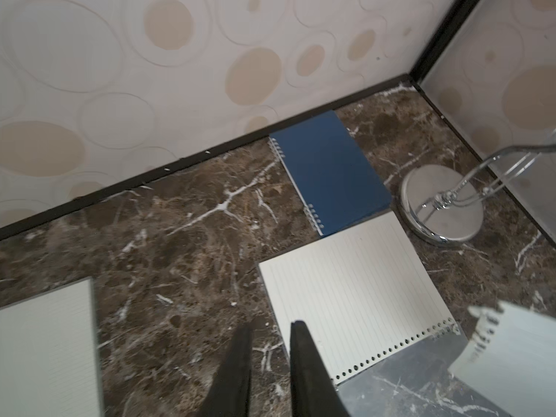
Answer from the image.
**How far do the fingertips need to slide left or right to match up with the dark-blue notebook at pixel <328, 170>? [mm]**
right: 108mm

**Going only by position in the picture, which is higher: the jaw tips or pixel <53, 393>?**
the jaw tips

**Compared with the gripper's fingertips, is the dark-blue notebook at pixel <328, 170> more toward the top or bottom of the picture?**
top

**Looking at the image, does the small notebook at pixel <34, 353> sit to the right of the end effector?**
no

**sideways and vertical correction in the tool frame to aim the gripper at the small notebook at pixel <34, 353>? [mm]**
left: 316mm, then down: 239mm

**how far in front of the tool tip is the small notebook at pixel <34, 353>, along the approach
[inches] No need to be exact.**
6in

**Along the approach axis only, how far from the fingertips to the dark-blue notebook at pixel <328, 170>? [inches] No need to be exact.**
15in

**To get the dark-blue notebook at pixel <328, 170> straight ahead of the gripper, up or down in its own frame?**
down

